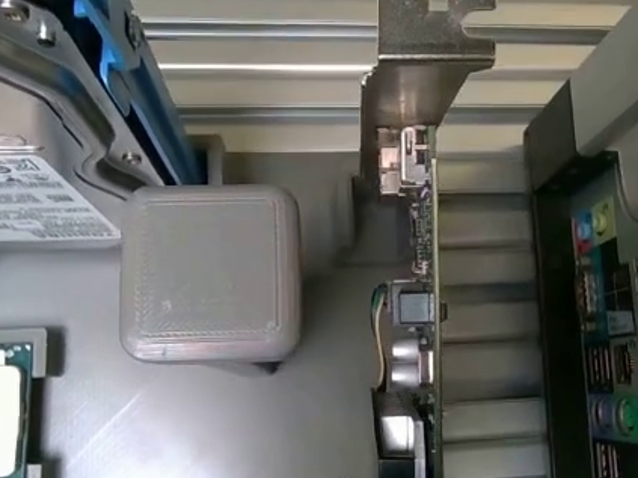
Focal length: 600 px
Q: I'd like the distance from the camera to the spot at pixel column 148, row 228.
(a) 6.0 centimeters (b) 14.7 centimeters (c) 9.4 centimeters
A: (c) 9.4 centimeters
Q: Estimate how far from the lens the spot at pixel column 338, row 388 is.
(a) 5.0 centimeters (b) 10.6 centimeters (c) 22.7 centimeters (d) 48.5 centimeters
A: (c) 22.7 centimeters
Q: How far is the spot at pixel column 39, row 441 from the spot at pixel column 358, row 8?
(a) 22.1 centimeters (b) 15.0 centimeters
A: (a) 22.1 centimeters
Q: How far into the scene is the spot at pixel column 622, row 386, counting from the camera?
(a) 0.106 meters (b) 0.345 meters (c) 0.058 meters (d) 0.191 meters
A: (d) 0.191 meters
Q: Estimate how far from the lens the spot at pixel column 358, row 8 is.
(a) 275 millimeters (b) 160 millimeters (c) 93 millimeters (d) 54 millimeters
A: (a) 275 millimeters
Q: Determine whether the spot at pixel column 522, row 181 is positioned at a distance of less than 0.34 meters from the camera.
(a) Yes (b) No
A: (a) Yes
